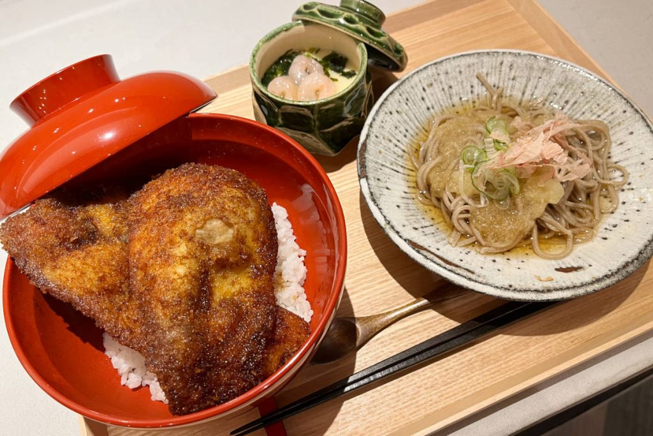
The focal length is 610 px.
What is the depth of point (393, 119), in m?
0.45
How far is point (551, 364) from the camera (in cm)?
38.5
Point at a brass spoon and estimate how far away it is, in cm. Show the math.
Position in the image: (372, 325)
Endpoints: (310, 360), (469, 291)
Span in the image = √((469 − 310)² + (360 − 291)²) = 173 px
Real span ≈ 11.0 cm
Depth = focal length × real span ÷ span in the image = 610 × 11.0 ÷ 173 = 38.8 cm
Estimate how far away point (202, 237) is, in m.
0.34
